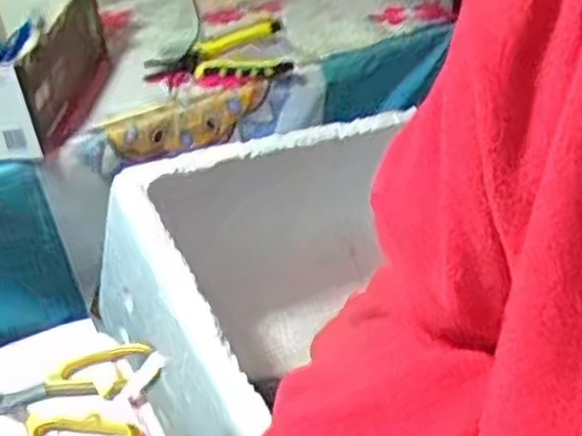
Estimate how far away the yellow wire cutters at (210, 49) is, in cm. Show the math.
Edge pixels: (144, 76), (281, 31)
Real span ≈ 16.2 cm
Span in the image = √((281 − 144)² + (76 − 31)²) = 144 px
Focal length ≈ 750 px
Depth = focal length × real span ÷ span in the image = 750 × 16.2 ÷ 144 = 84.4 cm
